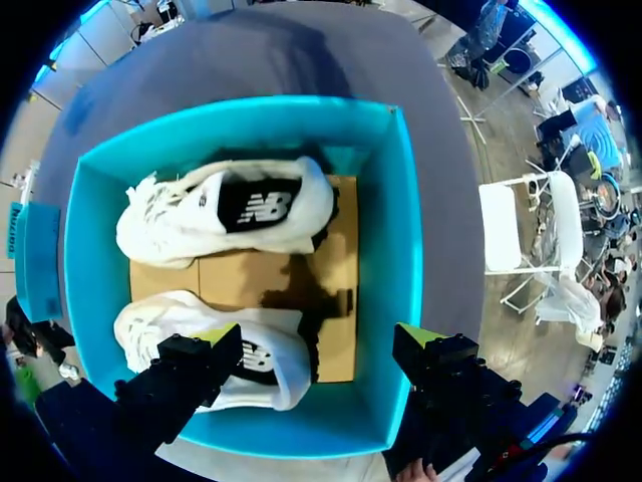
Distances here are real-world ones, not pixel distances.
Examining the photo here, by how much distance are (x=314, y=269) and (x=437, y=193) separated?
221 mm

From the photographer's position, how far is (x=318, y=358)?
0.825ft

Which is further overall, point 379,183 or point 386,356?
point 379,183

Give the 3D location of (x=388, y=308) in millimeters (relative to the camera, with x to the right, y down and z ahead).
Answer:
(58, 52, 164)

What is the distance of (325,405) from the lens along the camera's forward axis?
0.647 ft

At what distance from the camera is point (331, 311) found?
0.26m

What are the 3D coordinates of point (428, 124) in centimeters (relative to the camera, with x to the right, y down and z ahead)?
(19.4, -21.5, 29.3)

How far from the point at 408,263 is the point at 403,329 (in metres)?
0.05

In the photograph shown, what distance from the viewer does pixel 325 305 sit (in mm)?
257

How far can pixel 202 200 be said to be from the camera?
0.489 ft

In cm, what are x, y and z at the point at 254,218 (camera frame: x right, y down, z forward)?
(-6.8, -2.9, 21.4)

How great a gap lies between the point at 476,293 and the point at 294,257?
1.013 feet

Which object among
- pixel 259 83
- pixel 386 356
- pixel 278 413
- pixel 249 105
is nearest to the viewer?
pixel 249 105

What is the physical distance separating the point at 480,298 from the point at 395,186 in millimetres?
294

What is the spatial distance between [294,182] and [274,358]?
0.17m

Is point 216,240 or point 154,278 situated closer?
point 216,240

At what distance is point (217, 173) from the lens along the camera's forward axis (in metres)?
0.16

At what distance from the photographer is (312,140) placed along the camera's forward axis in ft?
0.60

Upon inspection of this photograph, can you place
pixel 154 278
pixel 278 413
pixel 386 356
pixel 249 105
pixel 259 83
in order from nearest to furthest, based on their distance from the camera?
1. pixel 249 105
2. pixel 386 356
3. pixel 278 413
4. pixel 154 278
5. pixel 259 83

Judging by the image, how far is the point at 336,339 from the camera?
255 millimetres

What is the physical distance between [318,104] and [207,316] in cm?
22.5

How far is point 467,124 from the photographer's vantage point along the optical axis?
3.882 feet

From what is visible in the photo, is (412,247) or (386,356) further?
(386,356)
